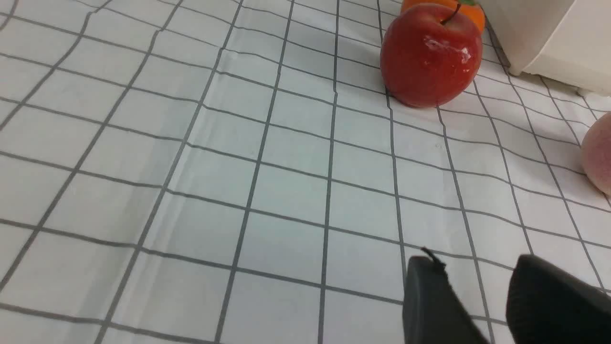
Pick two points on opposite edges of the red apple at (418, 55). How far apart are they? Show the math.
Actual span ≈ 7.4 cm
Edge pixels: (380, 55), (481, 55)
Span in pixels = 481 - 380 = 101 px
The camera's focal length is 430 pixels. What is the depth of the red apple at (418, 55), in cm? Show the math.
Depth = focal length × actual span / span in pixels = 430 × 7.4 / 101 = 31.5 cm
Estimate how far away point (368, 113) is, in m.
0.336
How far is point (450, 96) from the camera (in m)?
0.328
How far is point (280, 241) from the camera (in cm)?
22.6
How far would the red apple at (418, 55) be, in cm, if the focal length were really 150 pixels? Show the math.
Depth = focal length × actual span / span in pixels = 150 × 7.4 / 101 = 11.0 cm
